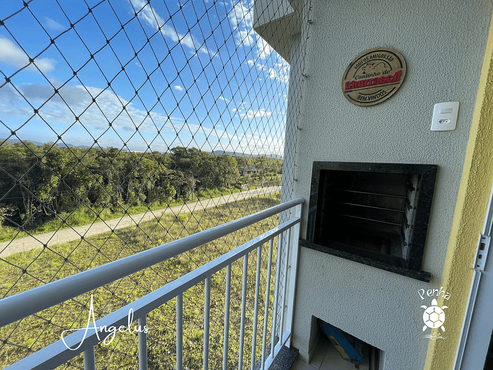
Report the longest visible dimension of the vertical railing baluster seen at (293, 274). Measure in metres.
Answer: 0.76 metres
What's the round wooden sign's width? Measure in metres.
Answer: 0.30 metres
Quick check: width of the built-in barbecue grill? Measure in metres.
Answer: 0.59 metres
